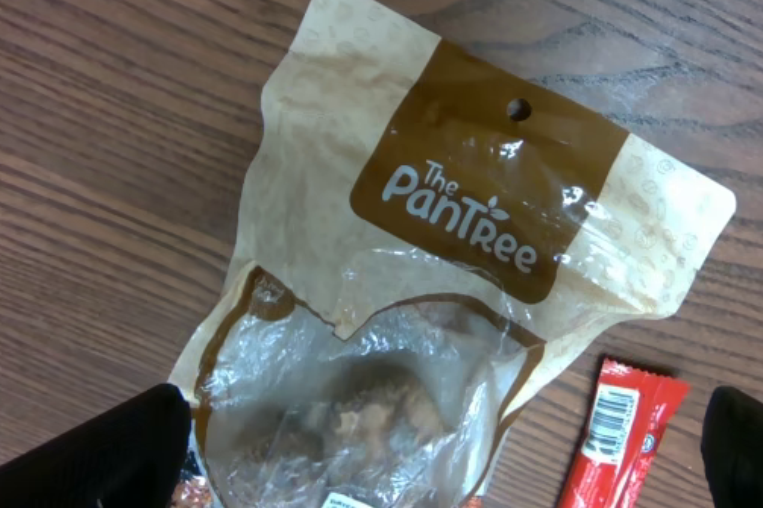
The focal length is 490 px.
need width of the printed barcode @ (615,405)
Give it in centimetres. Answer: about 1.5 cm
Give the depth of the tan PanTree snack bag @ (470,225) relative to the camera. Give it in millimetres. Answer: about 154 mm
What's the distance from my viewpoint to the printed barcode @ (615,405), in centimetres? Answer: about 18.9 cm
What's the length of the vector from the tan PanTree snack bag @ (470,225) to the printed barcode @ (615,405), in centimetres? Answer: about 9.6 cm
